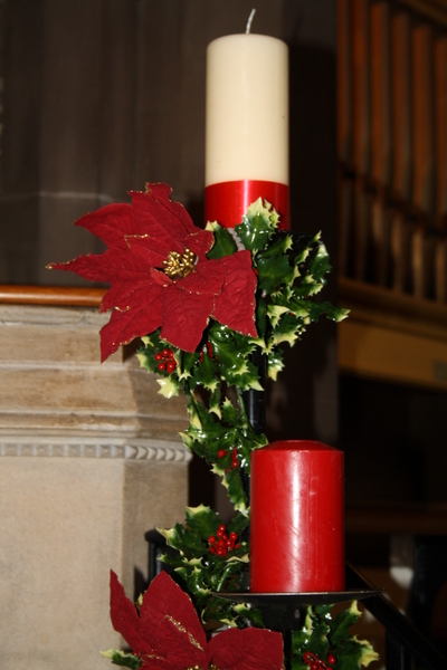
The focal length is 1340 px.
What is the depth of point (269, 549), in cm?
109.0
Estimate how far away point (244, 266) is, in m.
1.140
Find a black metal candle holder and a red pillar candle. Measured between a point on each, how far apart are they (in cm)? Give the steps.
Black metal candle holder: at (293, 604), depth ≈ 106.8 cm
Red pillar candle: at (296, 518), depth ≈ 108.4 cm
Gap in the image plane ≈ 6.6 cm
Depth gap = 108.4 - 106.8 = 1.6 cm
Distance = sqrt(gap in the image plane^2 + depth gap^2) = sqrt(6.6^2 + 1.6^2) = 6.8 cm
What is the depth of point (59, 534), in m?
1.357
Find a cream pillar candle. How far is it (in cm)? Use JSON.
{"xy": [246, 126], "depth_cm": 123.5}
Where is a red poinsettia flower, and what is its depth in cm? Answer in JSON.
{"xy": [162, 274], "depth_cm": 117.0}
